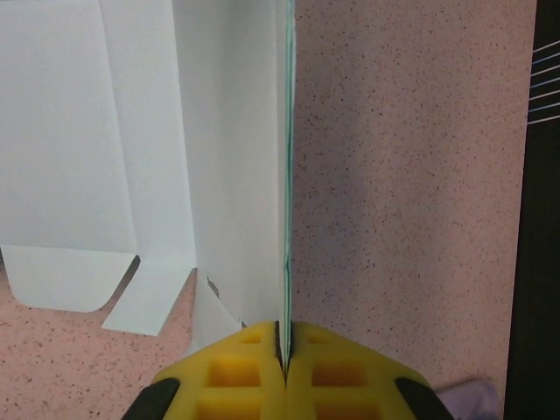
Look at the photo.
<question>I need to know which is nearer the camera, pixel column 435, row 254 or pixel column 329, row 181.</question>
<answer>Pixel column 329, row 181 is the nearer one.</answer>
<question>Guess how far pixel column 396, row 324 is from the lens. No need to be exact.</question>
<answer>0.39 m from the camera.</answer>
<question>How far off is pixel column 92, row 280 from whoever took this picture? No need to be exact.</question>
<answer>Somewhere near 0.21 m.</answer>
<question>What's the distance from my viewpoint to pixel column 345, row 261? No need to be exact.</question>
<answer>Depth: 0.36 m.</answer>
<question>From this vantage point, how far off is pixel column 184, row 125? No need to be exact.</question>
<answer>Somewhere near 0.19 m.</answer>
<question>Measure the straight-line distance from pixel column 435, row 254 to pixel column 396, row 324. No need to be exact.</question>
<answer>I'd say 0.10 m.</answer>
<question>What's the range from the camera to pixel column 0, row 214? No need to be exact.</question>
<answer>Around 0.21 m.</answer>
